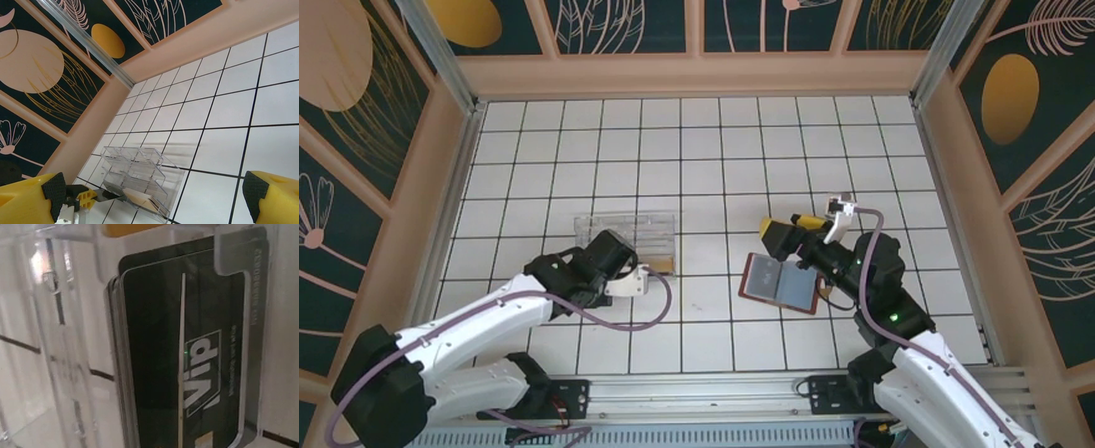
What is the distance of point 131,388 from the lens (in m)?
0.122

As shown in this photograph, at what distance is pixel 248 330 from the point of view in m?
0.144

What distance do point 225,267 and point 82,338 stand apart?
0.109m

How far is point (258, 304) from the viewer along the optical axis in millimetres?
143

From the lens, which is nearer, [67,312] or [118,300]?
[118,300]

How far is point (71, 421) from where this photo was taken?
25.6 cm

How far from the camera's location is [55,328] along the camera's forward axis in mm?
226

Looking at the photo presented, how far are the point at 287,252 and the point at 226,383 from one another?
5.0 cm

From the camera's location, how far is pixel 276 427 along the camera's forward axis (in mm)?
165

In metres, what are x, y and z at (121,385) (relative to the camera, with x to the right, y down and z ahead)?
(-0.008, 0.014, 0.121)

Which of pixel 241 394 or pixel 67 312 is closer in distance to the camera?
pixel 241 394

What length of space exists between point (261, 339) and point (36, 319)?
13.3 cm

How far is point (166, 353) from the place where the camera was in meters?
0.125

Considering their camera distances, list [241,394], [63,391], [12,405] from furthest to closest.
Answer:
[12,405], [63,391], [241,394]

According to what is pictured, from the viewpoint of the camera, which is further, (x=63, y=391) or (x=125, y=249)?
(x=63, y=391)

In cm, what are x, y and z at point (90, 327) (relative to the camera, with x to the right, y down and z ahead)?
(-2.9, -0.4, 20.9)

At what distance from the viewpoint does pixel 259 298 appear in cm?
14.2

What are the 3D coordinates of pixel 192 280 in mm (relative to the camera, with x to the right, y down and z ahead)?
(13, -16, 121)

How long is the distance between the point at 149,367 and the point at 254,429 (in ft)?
0.231

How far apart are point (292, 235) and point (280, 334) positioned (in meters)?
0.036

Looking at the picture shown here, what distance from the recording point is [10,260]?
0.225m

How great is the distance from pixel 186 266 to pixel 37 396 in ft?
0.591

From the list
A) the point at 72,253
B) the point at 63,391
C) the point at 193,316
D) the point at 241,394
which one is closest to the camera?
the point at 193,316
